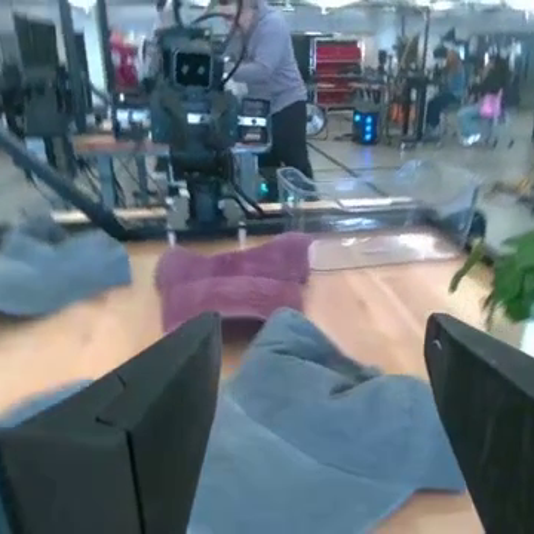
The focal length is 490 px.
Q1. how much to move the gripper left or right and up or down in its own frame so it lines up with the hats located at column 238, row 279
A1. Left 5.4 cm and down 12.9 cm.

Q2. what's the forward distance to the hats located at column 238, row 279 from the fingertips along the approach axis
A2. 35.9 cm.

